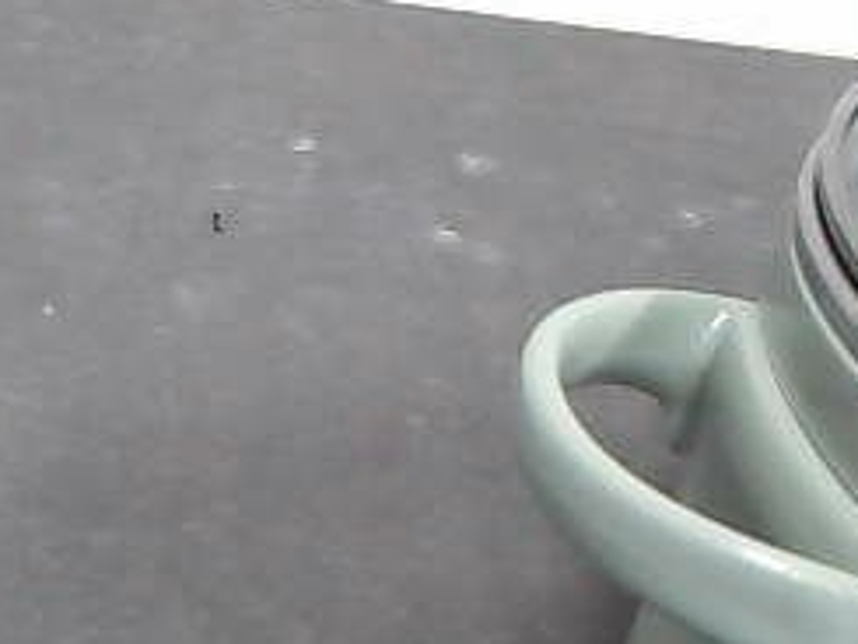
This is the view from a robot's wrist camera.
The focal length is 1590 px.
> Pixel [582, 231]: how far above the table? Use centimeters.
approx. 0.0 centimeters
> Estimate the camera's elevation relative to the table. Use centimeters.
approx. 22.3 centimeters
